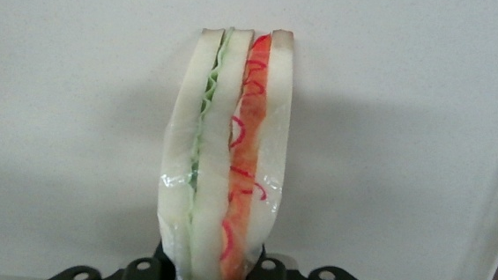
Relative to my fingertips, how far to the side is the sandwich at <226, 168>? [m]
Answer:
right 0.007
